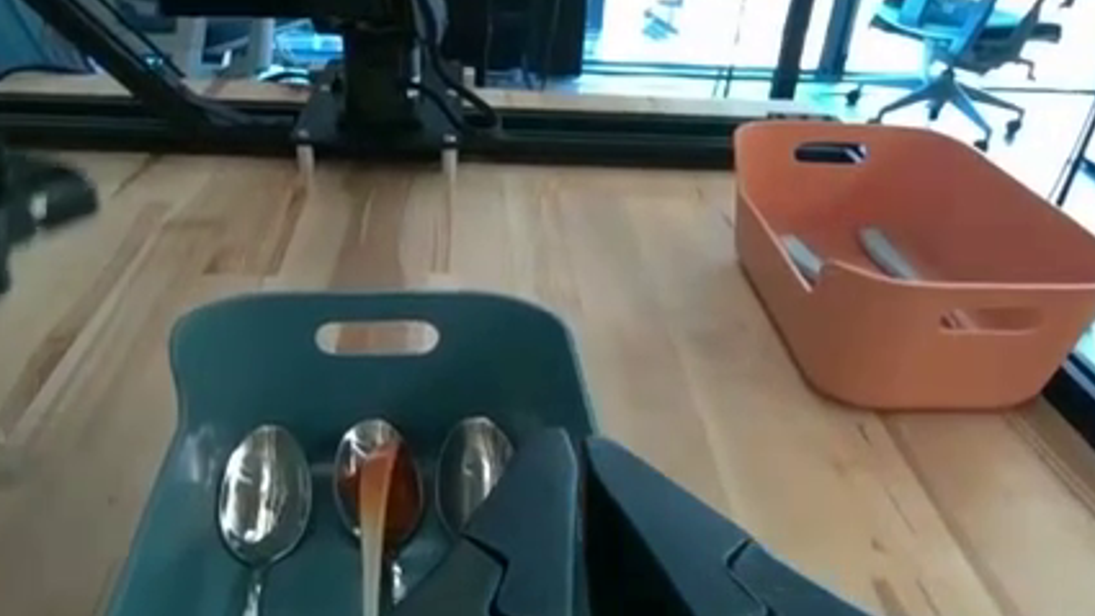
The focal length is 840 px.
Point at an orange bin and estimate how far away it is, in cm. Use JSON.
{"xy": [931, 331], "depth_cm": 36.8}
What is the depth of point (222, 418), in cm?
31.6
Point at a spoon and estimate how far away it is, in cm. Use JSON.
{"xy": [269, 472], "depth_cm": 31.4}
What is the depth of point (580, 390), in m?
0.276
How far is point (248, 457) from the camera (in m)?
0.317
